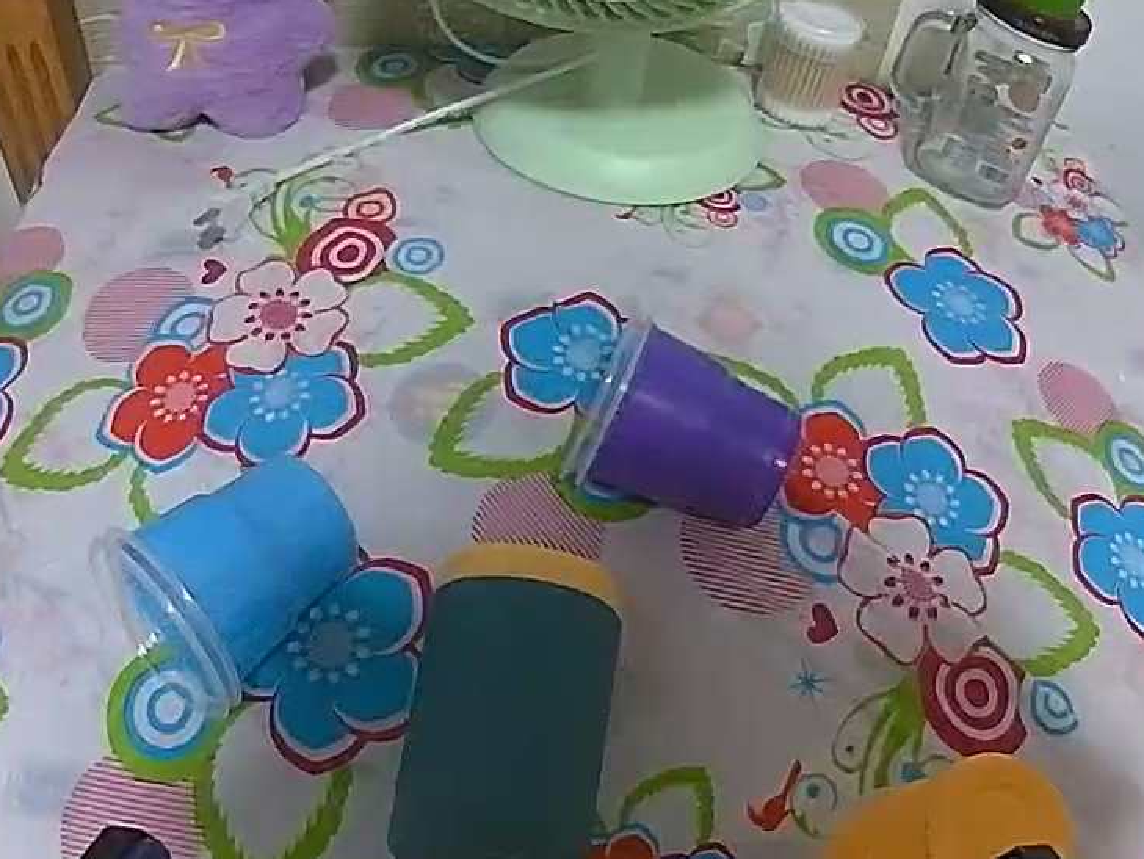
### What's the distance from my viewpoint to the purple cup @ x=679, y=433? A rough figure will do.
36 cm

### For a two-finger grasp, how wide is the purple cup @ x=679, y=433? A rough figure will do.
8 cm

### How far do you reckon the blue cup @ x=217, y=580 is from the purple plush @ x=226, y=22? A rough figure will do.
35 cm

